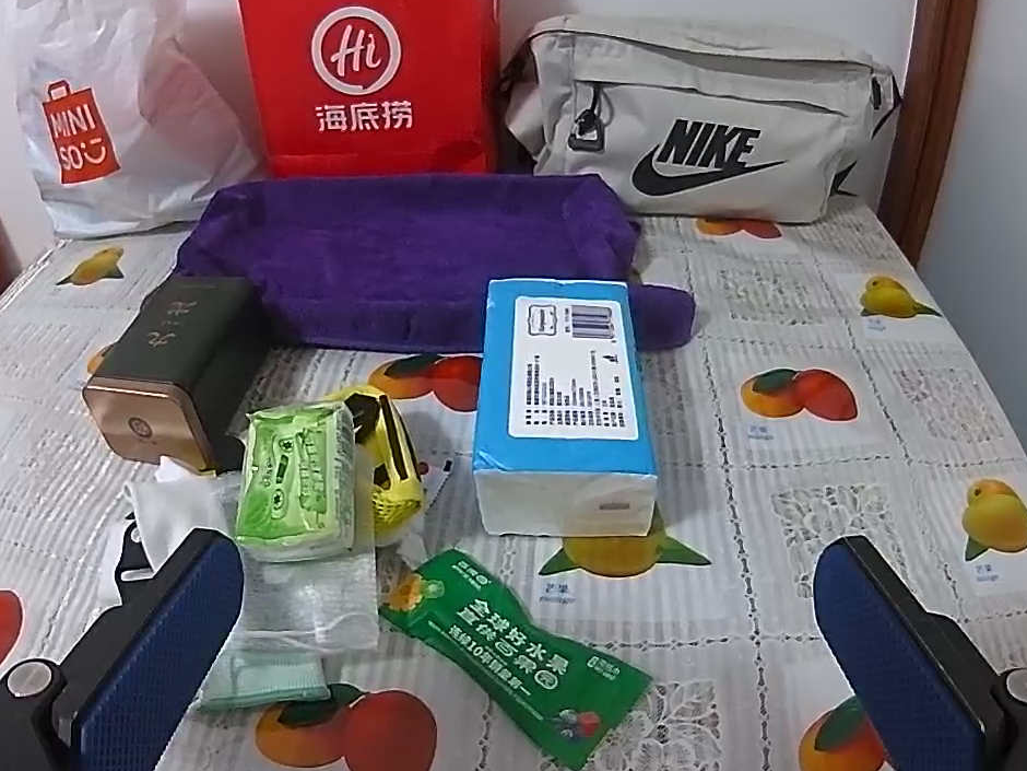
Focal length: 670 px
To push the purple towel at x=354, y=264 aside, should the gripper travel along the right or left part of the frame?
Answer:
Left.
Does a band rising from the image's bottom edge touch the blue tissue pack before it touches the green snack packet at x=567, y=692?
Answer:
No.
